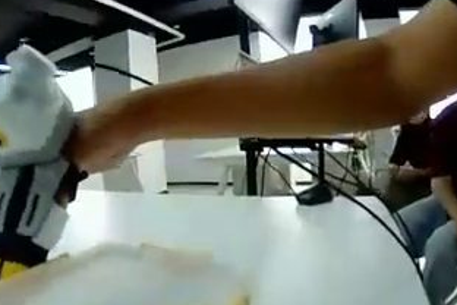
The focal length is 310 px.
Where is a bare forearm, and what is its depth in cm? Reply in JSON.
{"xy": [337, 88], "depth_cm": 22.8}
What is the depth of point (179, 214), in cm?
63.7
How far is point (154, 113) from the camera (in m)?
0.262
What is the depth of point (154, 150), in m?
4.883
